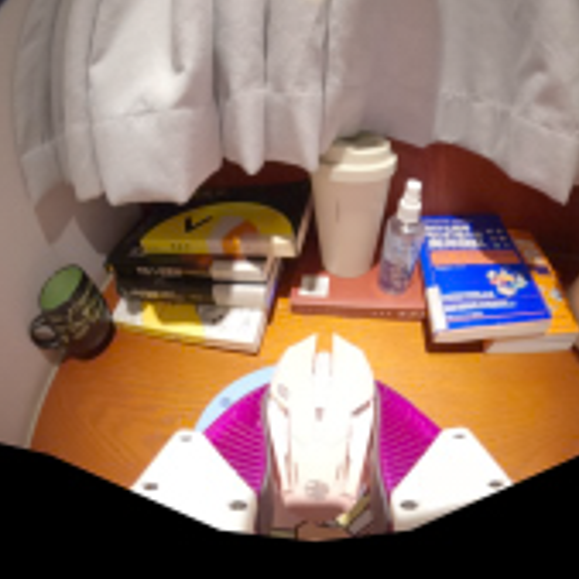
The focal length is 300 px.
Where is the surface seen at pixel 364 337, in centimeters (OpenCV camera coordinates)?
(8.4, 5.5, 32.7)

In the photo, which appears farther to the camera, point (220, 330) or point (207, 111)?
point (220, 330)

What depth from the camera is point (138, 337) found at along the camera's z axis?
35.3cm

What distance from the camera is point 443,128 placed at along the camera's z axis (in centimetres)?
29.4

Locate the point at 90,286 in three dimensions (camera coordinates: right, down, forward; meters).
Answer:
(-0.249, 0.000, 0.312)

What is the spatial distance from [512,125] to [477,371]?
266mm

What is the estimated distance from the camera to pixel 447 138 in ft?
1.00

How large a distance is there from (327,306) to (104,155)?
27.5cm

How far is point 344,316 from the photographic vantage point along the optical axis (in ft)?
1.15

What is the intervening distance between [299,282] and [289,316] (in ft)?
0.14

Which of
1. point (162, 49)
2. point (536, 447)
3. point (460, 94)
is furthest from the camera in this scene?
point (460, 94)

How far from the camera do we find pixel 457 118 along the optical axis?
276 millimetres

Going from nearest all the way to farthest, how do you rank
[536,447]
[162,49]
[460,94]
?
[162,49] < [536,447] < [460,94]

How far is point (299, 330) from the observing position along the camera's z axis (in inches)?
13.54

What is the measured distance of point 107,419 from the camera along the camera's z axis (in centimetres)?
27.0

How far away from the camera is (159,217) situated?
397mm

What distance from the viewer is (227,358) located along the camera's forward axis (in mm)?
325

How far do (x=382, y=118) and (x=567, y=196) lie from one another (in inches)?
8.17

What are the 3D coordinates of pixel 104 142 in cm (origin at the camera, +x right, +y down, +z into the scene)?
(-14.4, -10.7, 17.3)

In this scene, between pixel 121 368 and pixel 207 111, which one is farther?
pixel 121 368

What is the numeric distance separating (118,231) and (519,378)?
0.61 m
